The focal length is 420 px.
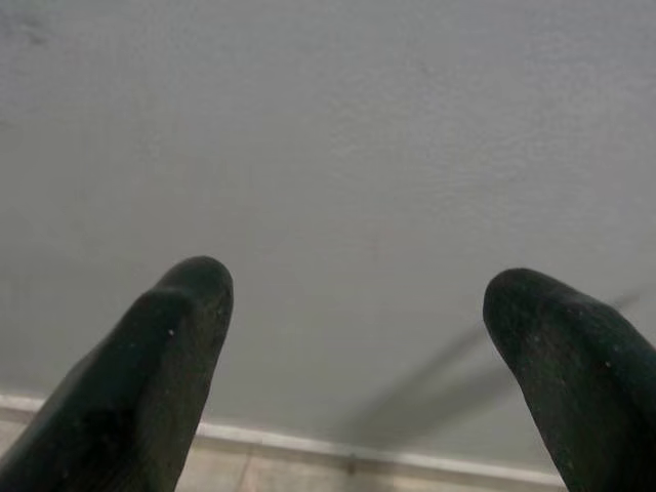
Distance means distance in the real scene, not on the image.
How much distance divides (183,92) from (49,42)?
6.5cm

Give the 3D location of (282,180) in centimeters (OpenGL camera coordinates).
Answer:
(-2.9, 3.8, -24.5)

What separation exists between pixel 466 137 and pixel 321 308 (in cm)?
18.1

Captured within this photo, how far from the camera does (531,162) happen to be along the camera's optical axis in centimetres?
21.8

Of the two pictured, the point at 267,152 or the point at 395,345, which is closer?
the point at 267,152

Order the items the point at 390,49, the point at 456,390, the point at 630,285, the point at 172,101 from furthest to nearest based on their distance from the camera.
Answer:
the point at 456,390, the point at 630,285, the point at 172,101, the point at 390,49

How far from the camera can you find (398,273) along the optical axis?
29.5 centimetres

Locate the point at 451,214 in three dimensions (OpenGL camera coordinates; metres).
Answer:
(0.072, 0.018, -0.250)

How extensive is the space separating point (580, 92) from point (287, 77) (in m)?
0.137

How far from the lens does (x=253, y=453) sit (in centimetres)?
65.0

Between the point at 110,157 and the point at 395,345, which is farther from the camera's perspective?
the point at 395,345

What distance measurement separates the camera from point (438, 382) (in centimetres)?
41.3

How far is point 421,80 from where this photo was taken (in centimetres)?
19.4

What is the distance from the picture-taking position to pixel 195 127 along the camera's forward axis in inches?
8.82

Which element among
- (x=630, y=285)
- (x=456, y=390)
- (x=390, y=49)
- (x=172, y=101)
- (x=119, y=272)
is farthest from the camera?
(x=456, y=390)

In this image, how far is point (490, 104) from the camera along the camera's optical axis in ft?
0.651

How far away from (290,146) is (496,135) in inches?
4.24

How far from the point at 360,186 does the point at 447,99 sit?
6.8 centimetres

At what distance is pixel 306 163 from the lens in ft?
0.769

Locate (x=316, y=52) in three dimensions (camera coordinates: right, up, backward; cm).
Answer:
(-0.7, 8.8, -18.9)

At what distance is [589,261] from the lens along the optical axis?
0.265 metres

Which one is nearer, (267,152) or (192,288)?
(192,288)

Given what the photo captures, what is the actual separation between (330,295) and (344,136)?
0.142 m
